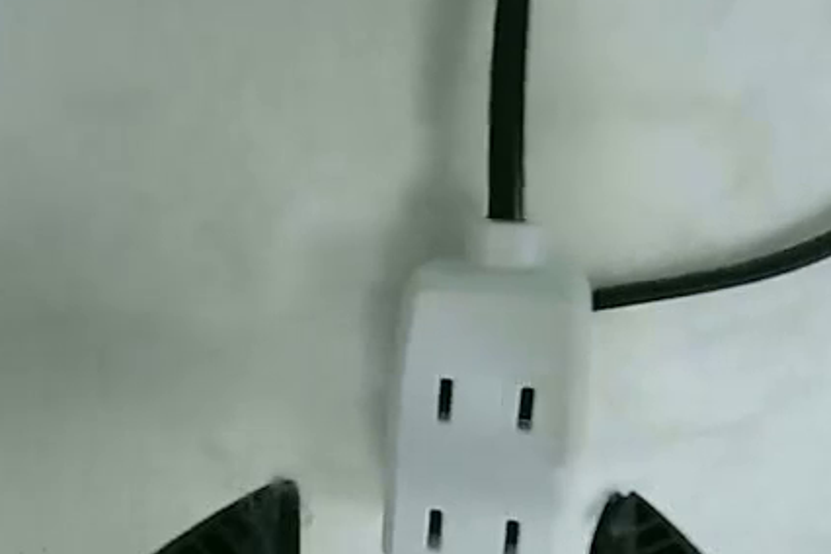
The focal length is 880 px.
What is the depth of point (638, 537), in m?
0.119
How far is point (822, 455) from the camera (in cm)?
15.6
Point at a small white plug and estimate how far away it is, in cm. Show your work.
Pixel: (488, 391)
Endpoints: (392, 387), (582, 409)
Size in pixels = sqrt((582 - 392)^2 + (409 - 387)^2) = 191 px
Actual size ≈ 2.9 cm
Depth = focal length * actual size / size in pixels = 880 * 2.9 / 191 = 13.4 cm
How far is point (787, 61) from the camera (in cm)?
13.3
